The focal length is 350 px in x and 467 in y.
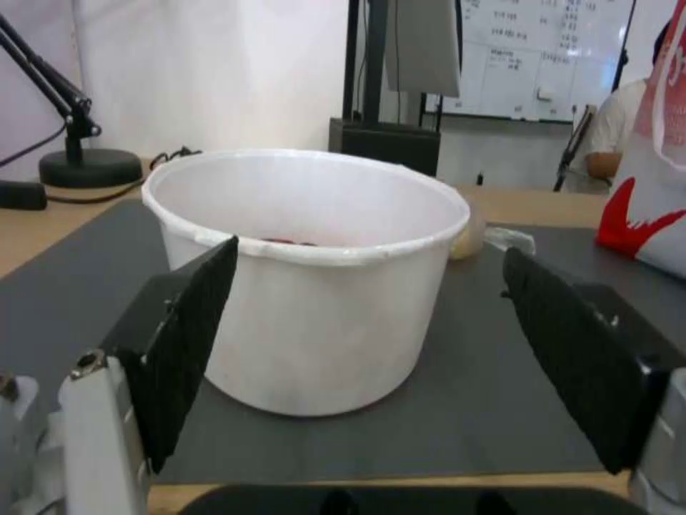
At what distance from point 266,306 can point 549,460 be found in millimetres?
182

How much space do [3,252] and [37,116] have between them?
1.564 ft

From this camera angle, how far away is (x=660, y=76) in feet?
1.395

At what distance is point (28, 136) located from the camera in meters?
0.698

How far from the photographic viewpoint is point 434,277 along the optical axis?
0.226 metres

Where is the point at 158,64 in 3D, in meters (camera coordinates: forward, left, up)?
(0.715, 0.384, 0.306)

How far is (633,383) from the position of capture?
74 millimetres

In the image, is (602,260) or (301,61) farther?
(301,61)

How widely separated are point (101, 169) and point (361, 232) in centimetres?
47.4

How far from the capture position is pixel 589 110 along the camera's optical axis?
2.036 metres

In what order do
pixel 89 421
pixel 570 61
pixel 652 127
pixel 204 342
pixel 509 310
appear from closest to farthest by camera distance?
pixel 89 421 → pixel 204 342 → pixel 509 310 → pixel 652 127 → pixel 570 61

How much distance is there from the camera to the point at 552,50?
8.699 ft

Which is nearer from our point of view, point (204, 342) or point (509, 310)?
point (204, 342)

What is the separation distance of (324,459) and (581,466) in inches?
6.10

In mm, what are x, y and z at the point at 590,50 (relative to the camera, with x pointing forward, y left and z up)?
(2677, -1940, 1227)

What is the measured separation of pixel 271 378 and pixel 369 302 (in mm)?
70

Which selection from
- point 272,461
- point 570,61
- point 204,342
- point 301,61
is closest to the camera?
point 204,342

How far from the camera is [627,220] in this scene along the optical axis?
50.0cm

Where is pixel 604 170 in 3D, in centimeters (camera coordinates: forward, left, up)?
(179.3, -137.0, 35.0)

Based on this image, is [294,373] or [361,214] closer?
[294,373]

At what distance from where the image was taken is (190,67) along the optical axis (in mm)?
721

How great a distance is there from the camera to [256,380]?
0.214 m

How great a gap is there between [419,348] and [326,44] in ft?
2.044
